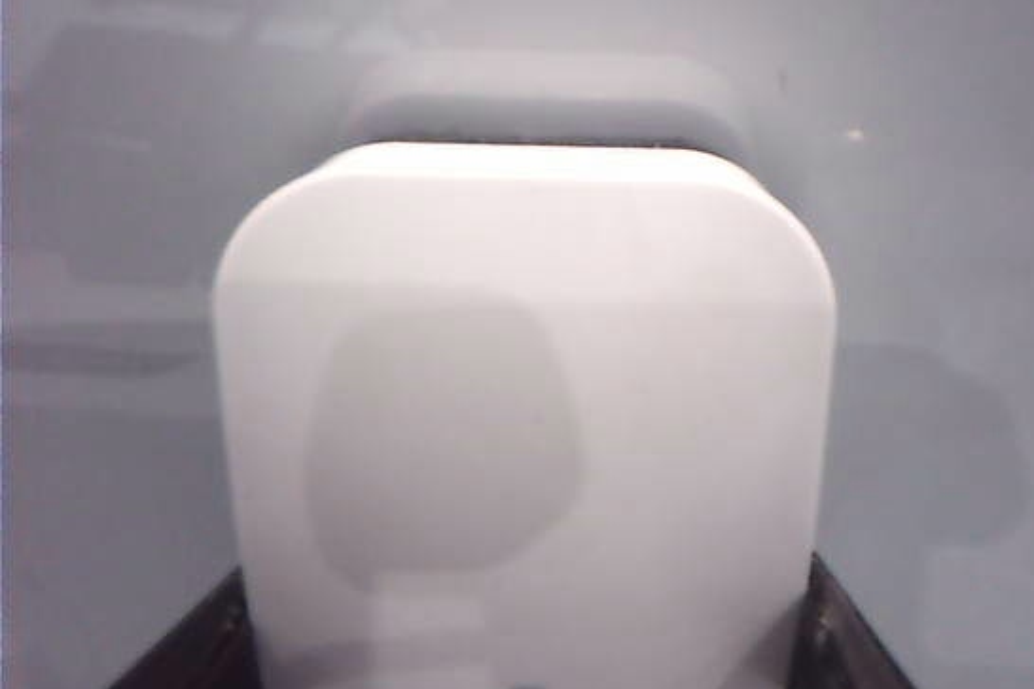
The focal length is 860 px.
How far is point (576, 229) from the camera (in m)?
0.085
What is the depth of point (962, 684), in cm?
14.1
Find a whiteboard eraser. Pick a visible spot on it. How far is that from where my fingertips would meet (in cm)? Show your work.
Where the fingertips would meet: pixel (536, 589), depth ≈ 9.6 cm
Whiteboard eraser: pixel (523, 430), depth ≈ 8.9 cm
Ahead = object depth − fingertip depth = 8.9 − 9.6 = -0.7 cm
Right of the fingertips ≈ -0.1 cm
Down from the fingertips ≈ -1.9 cm
Straight-line distance = √(ahead² + right² + down²) = √((-0.7)² + (-0.1)² + (-1.9)²) = 2.0 cm
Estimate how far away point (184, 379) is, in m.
0.116
